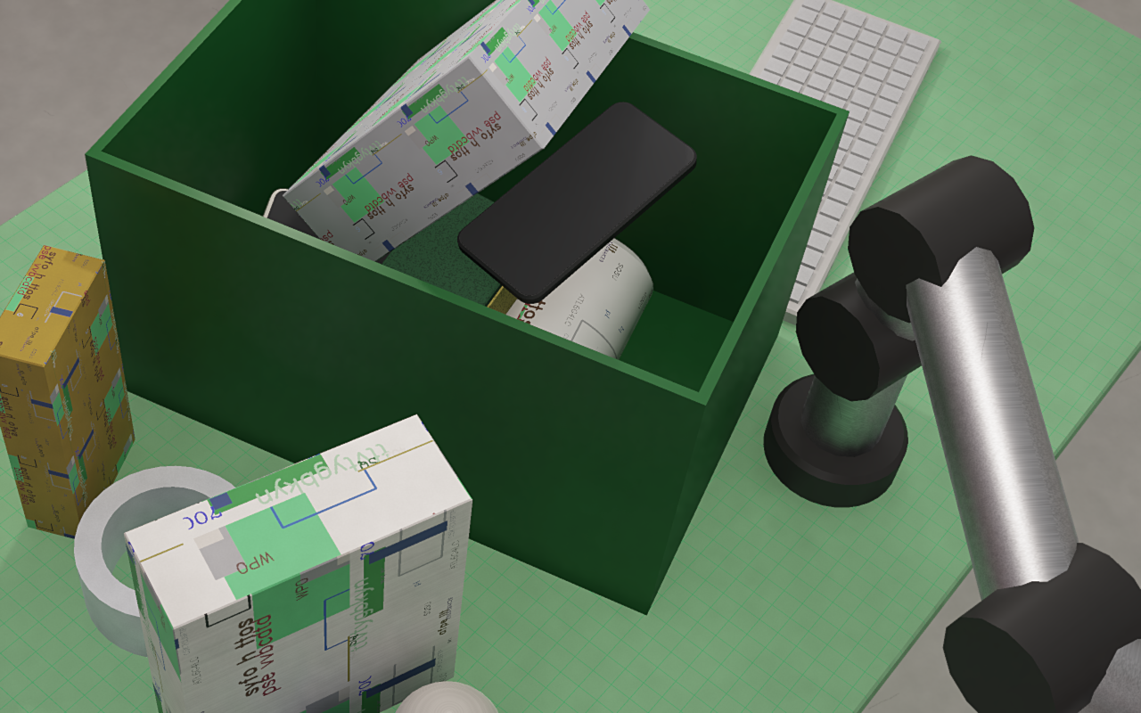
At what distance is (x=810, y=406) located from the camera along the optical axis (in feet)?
3.543

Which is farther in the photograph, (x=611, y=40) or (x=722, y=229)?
(x=722, y=229)

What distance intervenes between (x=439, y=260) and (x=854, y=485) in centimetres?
31.1

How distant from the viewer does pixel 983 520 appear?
2.772 ft

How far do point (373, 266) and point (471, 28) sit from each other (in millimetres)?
195

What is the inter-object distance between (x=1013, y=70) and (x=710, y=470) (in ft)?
1.790

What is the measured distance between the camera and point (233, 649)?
82.4 centimetres

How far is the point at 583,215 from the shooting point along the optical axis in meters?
1.002

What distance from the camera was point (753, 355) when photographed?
104.5 cm

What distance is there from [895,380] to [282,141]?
470mm

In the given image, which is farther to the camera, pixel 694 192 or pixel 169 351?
pixel 694 192

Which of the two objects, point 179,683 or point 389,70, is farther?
point 389,70

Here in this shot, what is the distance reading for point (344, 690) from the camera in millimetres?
926

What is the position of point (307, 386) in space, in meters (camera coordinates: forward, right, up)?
(1.007, -0.161, -0.018)

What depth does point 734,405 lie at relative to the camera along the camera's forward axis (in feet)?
3.454

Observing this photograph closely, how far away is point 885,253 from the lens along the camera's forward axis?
927mm

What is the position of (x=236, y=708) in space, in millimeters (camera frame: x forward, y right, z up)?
(872, -177, -187)
